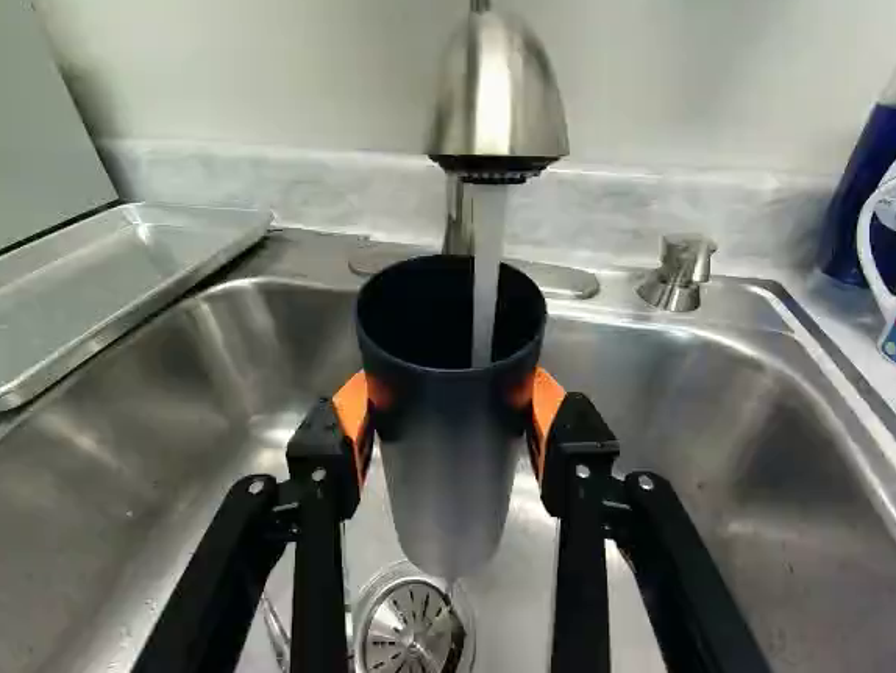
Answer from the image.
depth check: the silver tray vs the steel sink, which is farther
the silver tray
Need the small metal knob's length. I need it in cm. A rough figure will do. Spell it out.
seven centimetres
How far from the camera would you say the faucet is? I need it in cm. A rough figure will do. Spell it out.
twelve centimetres
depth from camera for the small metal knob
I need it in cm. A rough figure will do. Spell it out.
thirty-two centimetres
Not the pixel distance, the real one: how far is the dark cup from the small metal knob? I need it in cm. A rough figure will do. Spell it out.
twenty-nine centimetres
